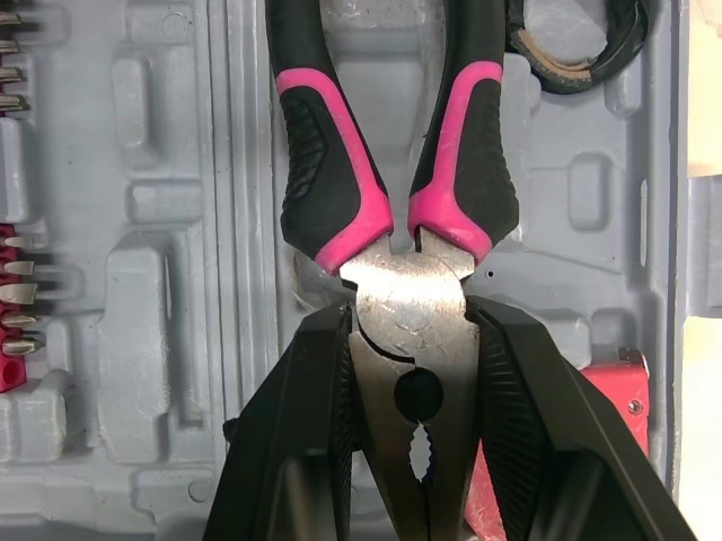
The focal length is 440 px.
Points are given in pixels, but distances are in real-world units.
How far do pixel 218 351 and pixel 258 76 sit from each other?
0.272ft

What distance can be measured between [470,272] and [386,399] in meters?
0.029

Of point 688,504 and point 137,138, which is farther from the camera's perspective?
point 688,504

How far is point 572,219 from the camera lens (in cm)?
14.0

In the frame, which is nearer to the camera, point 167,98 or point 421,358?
point 421,358

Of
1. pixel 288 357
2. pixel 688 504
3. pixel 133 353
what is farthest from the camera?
pixel 688 504

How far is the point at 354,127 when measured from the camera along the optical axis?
0.286 ft

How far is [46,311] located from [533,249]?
0.153m

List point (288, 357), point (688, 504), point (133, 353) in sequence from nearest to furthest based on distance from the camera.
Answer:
point (288, 357)
point (133, 353)
point (688, 504)

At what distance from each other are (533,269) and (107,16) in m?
0.153

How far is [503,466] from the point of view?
71 millimetres

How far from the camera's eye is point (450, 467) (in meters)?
0.081

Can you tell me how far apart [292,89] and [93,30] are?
0.090 metres

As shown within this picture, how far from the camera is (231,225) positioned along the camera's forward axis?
0.429 ft

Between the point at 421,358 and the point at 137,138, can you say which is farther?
the point at 137,138

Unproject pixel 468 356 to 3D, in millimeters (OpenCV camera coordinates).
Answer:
(19, 16, 82)

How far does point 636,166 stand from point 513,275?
0.051 meters

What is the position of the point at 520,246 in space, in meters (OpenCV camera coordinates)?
(0.050, -0.008, 0.139)

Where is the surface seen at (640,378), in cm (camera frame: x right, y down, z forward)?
(8.2, 3.2, 13.0)

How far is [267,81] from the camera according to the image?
13.1 centimetres

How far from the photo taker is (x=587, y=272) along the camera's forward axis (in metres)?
0.140

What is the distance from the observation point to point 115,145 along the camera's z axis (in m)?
0.134

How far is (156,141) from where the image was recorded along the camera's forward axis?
134 millimetres
